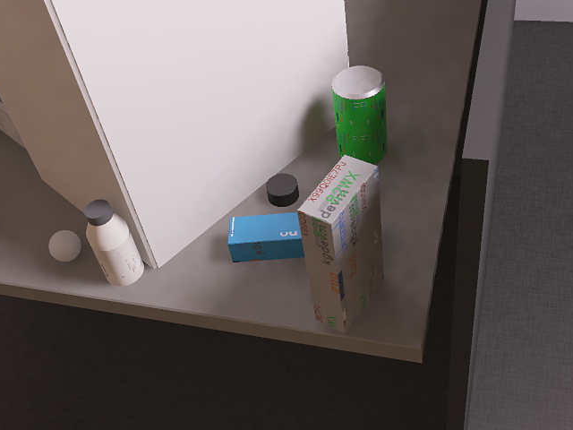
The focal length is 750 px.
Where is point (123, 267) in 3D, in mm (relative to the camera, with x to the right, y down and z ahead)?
(-195, 63, 891)

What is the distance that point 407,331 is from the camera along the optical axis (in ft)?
2.69

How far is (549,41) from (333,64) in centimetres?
151.4

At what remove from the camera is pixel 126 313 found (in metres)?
0.92

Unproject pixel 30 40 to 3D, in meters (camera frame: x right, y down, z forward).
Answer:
(-0.255, -0.174, 0.741)

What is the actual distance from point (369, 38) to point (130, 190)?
543 mm

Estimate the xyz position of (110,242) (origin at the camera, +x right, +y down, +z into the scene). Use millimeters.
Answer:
(-203, 31, 858)

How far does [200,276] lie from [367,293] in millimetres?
207

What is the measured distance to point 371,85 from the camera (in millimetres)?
923

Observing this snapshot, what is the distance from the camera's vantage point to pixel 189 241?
94.6 centimetres

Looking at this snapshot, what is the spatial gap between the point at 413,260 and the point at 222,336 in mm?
895

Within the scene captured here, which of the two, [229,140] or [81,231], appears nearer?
[229,140]

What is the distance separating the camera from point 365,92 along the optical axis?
3.001 ft

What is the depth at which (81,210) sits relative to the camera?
39.69 inches

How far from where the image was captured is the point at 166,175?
0.86 m

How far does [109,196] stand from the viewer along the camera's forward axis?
873mm

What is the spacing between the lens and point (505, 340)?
160.2cm

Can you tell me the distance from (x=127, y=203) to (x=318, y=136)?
319 mm

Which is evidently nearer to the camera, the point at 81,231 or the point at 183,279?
the point at 183,279

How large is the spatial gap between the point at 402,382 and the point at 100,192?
2.958ft
